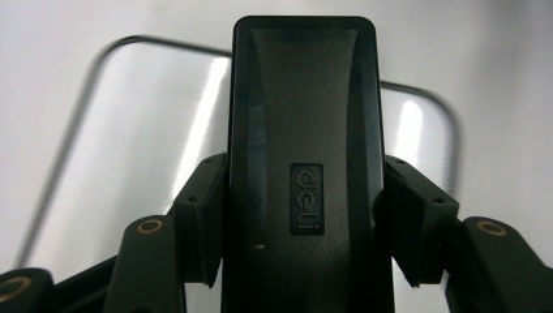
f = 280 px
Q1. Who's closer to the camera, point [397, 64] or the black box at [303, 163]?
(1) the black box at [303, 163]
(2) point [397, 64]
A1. 1

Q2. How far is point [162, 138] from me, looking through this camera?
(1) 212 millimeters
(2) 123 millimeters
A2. 2

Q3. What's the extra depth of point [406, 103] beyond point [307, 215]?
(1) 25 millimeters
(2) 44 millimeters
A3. 2

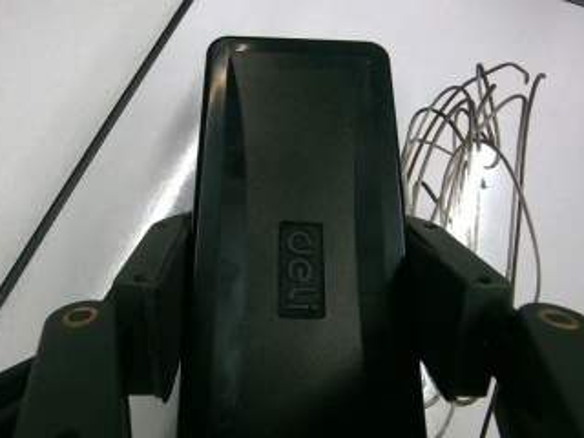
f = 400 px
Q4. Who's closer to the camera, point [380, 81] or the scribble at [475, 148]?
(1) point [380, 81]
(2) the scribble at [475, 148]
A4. 1

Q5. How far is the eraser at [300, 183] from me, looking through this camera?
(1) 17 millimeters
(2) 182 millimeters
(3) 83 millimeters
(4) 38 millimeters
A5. 3

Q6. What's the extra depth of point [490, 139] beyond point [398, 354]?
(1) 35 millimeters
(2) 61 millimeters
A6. 2

